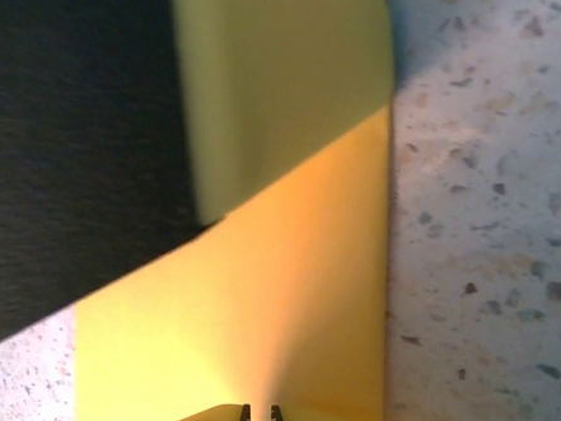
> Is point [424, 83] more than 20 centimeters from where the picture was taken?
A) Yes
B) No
B
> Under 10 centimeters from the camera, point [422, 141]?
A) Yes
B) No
A
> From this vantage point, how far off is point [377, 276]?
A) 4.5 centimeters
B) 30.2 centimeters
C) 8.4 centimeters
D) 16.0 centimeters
C
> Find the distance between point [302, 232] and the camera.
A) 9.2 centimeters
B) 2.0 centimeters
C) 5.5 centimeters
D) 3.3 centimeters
A
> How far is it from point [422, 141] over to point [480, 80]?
1.1 centimeters.
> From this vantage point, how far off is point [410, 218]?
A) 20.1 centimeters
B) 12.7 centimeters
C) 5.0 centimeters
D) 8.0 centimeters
D
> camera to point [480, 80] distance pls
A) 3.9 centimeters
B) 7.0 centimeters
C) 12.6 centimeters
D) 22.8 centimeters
B
